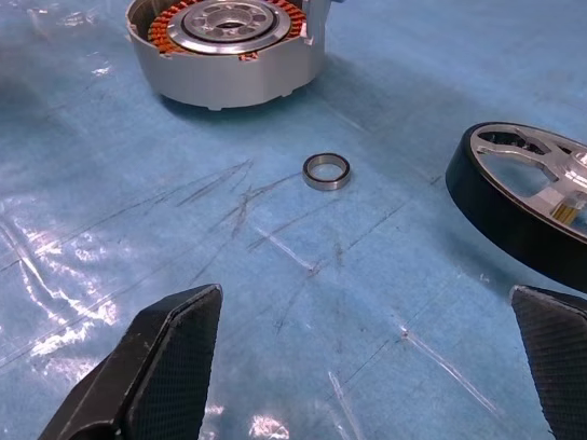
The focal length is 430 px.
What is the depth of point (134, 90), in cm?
21.5
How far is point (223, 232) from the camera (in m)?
0.16
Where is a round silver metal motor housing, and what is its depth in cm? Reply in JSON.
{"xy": [207, 76], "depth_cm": 18.8}
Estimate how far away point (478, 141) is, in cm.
15.8
